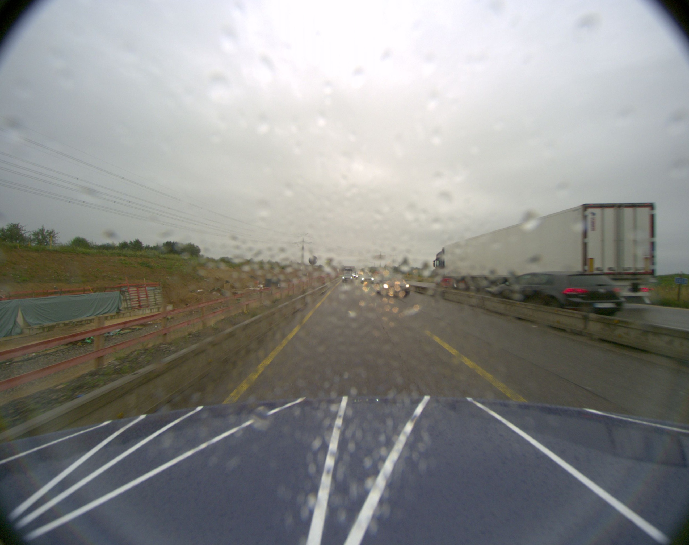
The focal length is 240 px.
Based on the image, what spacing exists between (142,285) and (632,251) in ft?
157

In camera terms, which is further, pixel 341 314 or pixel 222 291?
pixel 222 291

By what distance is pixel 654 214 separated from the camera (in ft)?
25.5

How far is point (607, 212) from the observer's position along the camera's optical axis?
8.50 m

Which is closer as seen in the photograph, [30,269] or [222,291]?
[30,269]

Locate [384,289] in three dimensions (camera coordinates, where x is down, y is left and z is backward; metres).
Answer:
(0.94, -2.57, -16.03)

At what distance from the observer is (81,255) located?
33.6m

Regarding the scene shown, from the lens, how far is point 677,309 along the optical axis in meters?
5.06

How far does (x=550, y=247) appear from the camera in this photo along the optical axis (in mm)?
10977

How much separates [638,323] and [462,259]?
48.1 ft

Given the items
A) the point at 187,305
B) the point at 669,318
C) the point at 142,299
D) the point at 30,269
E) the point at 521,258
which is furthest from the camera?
the point at 187,305

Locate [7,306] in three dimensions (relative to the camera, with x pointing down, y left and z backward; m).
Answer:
(2.62, 28.30, -20.25)

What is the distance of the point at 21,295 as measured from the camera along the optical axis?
74.1ft

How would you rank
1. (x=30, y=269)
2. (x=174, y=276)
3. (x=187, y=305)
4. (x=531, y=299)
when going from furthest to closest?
(x=174, y=276) → (x=187, y=305) → (x=30, y=269) → (x=531, y=299)

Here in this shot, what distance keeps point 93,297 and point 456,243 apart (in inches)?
1507

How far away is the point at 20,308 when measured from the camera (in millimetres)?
20922

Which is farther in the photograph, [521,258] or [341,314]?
[521,258]

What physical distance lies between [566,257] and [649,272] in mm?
2516

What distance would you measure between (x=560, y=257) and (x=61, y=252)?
50.9m

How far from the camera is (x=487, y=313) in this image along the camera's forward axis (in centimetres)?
903

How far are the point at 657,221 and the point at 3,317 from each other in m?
40.4

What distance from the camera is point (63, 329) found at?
22.0m

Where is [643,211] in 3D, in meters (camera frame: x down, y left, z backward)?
(-2.05, -9.59, -7.80)
